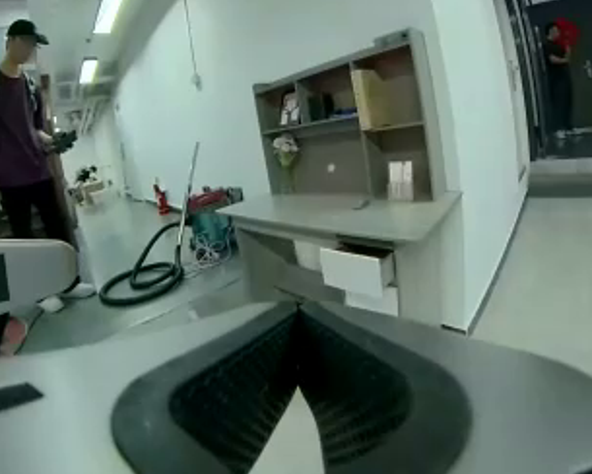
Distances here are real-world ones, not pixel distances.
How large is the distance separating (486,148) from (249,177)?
147.1 cm

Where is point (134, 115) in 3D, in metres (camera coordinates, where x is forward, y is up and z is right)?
(3.591, 1.620, -2.319)

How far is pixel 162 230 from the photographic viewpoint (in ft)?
6.47

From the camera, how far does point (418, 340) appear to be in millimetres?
85

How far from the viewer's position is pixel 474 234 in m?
1.16

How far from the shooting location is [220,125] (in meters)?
2.05

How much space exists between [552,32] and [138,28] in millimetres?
5208

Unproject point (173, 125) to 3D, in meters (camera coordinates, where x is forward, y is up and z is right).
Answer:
(2.689, 1.089, -1.260)

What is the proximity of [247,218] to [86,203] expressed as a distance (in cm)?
461.6

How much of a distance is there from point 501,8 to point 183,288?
3.66 metres

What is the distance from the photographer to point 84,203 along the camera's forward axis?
436.1 cm

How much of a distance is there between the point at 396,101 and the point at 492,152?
2.297 ft

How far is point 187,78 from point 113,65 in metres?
2.92

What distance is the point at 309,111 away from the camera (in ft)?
4.08

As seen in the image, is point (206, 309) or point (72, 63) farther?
point (72, 63)

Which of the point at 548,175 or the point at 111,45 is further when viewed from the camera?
the point at 111,45

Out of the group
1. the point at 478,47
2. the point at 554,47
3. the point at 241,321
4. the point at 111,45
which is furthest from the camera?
the point at 111,45

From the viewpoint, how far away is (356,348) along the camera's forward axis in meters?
0.09

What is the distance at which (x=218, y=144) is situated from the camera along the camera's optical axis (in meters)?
2.17

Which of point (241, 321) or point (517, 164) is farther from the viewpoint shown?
point (517, 164)

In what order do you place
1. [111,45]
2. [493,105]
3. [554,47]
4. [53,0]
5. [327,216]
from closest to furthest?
[327,216]
[493,105]
[53,0]
[554,47]
[111,45]

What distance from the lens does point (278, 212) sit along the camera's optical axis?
3.959 ft

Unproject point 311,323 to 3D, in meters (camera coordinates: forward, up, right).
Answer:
(0.106, -0.031, 0.005)
